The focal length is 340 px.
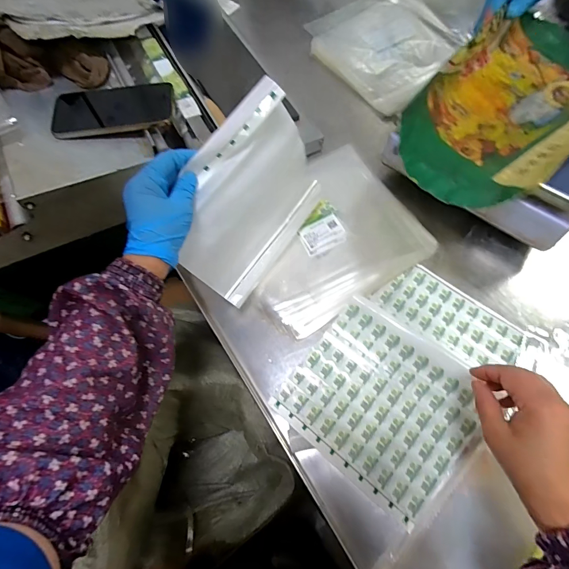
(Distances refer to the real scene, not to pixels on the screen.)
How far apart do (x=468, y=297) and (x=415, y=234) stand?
0.118 m

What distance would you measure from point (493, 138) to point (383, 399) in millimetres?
374

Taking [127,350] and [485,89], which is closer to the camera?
[127,350]

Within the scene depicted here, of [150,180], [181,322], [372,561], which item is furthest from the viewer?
[181,322]

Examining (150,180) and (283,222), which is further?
(283,222)

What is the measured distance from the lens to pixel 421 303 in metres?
0.493

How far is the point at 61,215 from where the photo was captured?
0.505m

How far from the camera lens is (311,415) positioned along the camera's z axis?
41.7 cm

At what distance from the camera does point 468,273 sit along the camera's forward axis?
51.1 cm

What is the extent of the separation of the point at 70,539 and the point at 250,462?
402mm

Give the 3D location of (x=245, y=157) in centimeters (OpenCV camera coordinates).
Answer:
(-4.4, -14.3, 38.6)

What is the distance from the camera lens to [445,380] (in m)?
0.423

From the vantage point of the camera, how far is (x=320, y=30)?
0.742m

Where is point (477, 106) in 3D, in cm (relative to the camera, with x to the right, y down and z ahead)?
(26.6, -24.6, 47.4)

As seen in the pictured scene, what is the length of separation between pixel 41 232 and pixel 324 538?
22.25 inches

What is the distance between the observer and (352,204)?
531 mm

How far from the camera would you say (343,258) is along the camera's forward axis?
50.0 centimetres

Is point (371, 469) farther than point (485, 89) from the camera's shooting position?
No

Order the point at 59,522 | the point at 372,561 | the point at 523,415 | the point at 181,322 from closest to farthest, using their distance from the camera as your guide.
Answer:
1. the point at 59,522
2. the point at 523,415
3. the point at 372,561
4. the point at 181,322

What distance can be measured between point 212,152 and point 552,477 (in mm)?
428

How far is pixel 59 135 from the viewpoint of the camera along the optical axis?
47.9 centimetres

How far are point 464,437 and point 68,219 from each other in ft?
2.052

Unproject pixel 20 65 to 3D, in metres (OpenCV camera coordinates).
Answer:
(-0.388, -0.321, 0.505)
